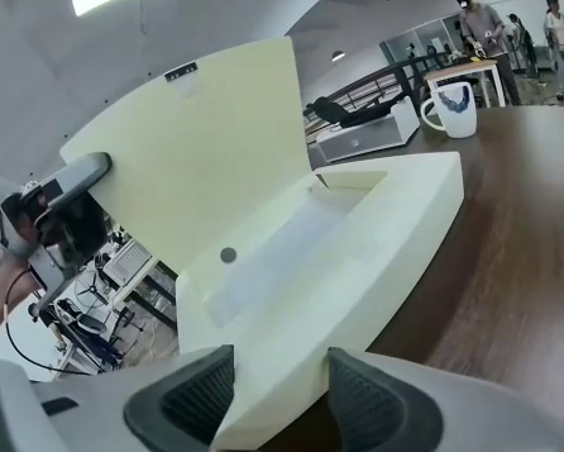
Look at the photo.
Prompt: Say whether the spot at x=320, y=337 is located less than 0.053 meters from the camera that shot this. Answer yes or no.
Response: no

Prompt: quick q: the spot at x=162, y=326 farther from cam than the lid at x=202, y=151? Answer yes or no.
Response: yes

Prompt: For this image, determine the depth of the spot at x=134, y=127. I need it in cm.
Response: Looks like 17.4 centimeters.

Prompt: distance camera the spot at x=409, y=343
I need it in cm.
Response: Approximately 10.3 centimeters.

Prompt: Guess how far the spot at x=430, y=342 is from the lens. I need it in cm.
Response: It's about 9.4 centimeters away.

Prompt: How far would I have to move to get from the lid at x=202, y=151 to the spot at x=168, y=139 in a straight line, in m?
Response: Somewhere around 0.043 meters.

